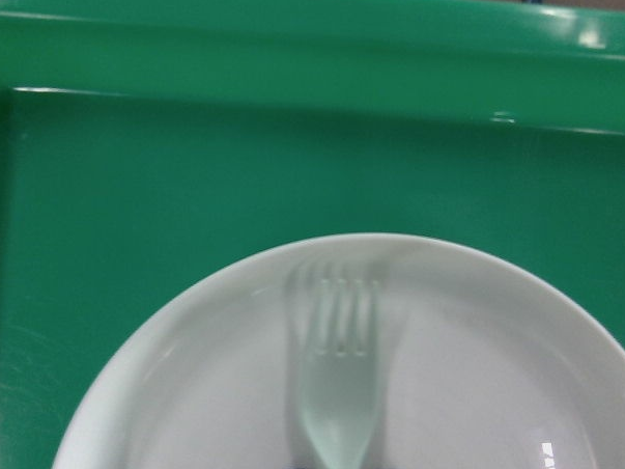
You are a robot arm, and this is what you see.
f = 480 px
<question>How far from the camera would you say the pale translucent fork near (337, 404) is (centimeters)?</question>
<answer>15.0 cm</answer>
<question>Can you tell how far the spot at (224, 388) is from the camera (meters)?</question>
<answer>0.151 m</answer>
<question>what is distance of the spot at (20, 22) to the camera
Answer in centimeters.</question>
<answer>13.0 cm</answer>
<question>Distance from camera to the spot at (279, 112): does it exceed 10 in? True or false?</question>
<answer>false</answer>
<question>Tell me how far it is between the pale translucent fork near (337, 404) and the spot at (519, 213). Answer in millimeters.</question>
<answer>85 mm</answer>
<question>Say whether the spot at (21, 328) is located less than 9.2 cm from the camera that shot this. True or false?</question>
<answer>false</answer>
